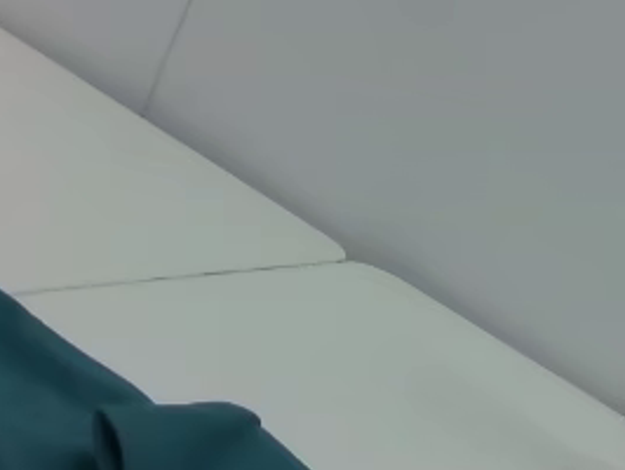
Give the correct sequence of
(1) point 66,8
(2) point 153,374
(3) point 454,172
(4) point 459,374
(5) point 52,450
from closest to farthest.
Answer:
1. (5) point 52,450
2. (2) point 153,374
3. (4) point 459,374
4. (3) point 454,172
5. (1) point 66,8

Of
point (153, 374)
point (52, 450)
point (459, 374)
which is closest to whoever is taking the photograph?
point (52, 450)

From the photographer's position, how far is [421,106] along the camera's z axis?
2.858ft

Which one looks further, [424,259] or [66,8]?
[66,8]

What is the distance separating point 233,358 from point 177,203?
20.1 cm

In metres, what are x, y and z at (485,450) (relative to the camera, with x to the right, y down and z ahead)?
(0.079, 0.099, 0.662)

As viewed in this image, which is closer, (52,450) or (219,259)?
(52,450)

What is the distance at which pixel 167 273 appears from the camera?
27.51 inches

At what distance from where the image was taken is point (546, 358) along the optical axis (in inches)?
32.97

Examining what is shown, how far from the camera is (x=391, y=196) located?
0.885 meters

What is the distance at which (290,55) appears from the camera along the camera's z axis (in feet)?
3.003

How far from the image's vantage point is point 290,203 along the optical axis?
3.016ft

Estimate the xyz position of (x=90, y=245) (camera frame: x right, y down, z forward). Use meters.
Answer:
(-0.106, 0.005, 0.685)

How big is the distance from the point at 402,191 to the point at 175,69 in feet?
0.618

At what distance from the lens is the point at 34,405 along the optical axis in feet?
1.571

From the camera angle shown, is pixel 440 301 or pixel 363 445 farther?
pixel 440 301

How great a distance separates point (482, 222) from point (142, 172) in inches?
8.06

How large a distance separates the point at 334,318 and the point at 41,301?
0.645 feet

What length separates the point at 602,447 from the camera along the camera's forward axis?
2.423 feet

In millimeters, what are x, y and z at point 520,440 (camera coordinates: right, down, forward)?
(101, 100, 696)

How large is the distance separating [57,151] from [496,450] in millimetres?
304

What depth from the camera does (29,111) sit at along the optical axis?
0.856 metres

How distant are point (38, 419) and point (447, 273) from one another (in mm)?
433
